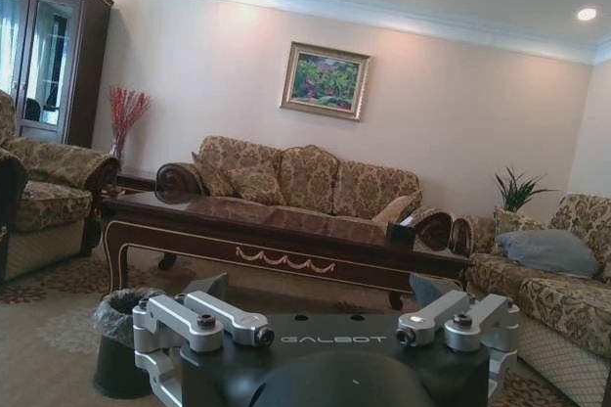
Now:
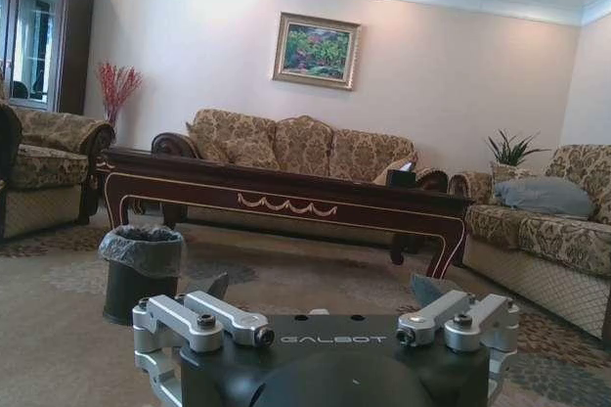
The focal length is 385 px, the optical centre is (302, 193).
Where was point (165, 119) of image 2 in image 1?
[173, 142]
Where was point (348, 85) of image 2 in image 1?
[356, 116]
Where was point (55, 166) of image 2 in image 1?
[58, 207]
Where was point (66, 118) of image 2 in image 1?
[73, 152]
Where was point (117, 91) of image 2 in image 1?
[127, 114]
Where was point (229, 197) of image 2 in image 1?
[227, 249]
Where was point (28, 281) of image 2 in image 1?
[23, 336]
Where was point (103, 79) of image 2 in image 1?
[113, 103]
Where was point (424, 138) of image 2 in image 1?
[431, 171]
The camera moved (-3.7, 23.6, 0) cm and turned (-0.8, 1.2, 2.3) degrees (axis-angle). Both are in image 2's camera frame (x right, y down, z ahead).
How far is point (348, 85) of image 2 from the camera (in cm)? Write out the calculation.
In image 1: (356, 116)
Lens distortion: small
Corrected for the turn = (356, 116) rotated by (0.8, -1.2, -2.3) degrees = (345, 109)
Disparity in y = 109 - 85 = 24 px
Pixels from centre = 109 - 193 = -84 px
Depth = (focal length * move down - pixels from centre * move ahead) / disparity = (385 * 23.6 - (-84) * 0) / 24 = (9086 - 0) / 24 = 9086 / 24 = 378.6 cm
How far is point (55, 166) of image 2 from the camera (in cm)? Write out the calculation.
In image 1: (58, 207)
Lens distortion: small
Corrected for the turn = (58, 207) rotated by (0.8, -1.2, -2.3) degrees = (47, 212)
Disparity in y = 212 - 166 = 46 px
Pixels from centre = 212 - 193 = 19 px
Depth = (focal length * move down - pixels from centre * move ahead) / disparity = (385 * 23.6 - 19 * 0) / 46 = (9086 - 0) / 46 = 9086 / 46 = 197.5 cm
